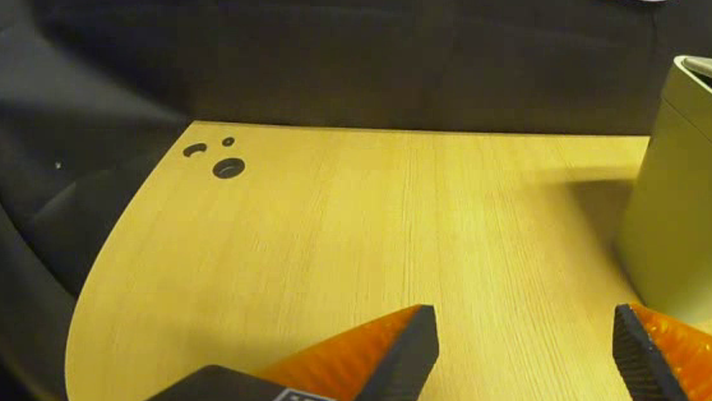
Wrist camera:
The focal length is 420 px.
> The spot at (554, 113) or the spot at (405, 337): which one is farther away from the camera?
The spot at (554, 113), it's more distant.
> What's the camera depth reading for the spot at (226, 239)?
Somewhere near 504 millimeters.
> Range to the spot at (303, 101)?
Estimated at 611 millimeters.
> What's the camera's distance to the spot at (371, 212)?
The spot at (371, 212) sits about 525 millimeters away.
